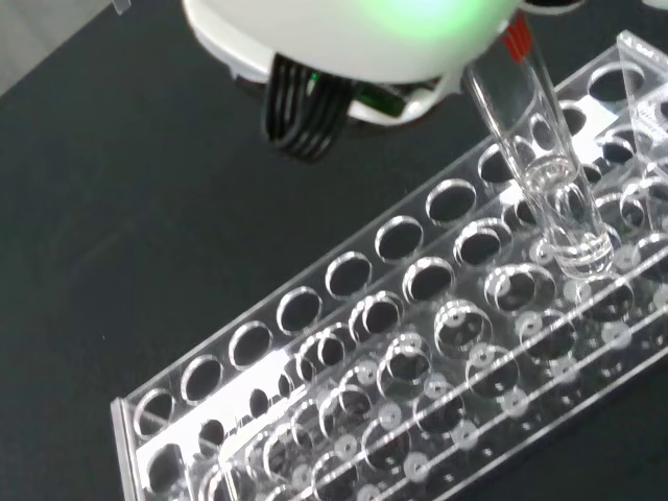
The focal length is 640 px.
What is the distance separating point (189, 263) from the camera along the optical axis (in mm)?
400

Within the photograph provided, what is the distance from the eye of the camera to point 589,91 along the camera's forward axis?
0.242m

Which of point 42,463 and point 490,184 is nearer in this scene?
point 490,184

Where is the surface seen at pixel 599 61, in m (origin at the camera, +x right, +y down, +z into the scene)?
(0.096, -0.070, 0.235)

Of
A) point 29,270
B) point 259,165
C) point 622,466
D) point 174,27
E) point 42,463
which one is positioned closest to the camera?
point 622,466

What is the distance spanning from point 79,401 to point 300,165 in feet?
0.636

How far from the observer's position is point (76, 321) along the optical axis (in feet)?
1.384

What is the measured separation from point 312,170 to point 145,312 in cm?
13.5

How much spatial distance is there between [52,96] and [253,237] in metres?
0.349

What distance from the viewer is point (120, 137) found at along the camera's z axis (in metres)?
0.517

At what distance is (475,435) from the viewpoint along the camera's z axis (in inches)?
9.40

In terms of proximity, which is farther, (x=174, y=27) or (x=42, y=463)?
(x=174, y=27)

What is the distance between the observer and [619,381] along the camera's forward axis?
247 millimetres

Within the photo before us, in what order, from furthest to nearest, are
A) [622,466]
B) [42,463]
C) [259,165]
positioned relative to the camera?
[259,165] → [42,463] → [622,466]

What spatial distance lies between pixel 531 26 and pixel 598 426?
233 millimetres

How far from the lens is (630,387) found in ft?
0.800

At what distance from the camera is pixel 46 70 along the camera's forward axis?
0.655 metres

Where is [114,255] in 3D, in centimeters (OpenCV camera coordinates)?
(-15.3, 0.3, 44.0)

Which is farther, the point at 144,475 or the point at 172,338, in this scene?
the point at 172,338

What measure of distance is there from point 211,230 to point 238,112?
0.102m

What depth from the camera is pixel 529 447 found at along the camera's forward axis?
250 mm

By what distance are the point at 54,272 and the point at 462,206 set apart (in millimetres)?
326

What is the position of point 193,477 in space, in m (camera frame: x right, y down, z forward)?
(-0.055, 0.086, 0.245)
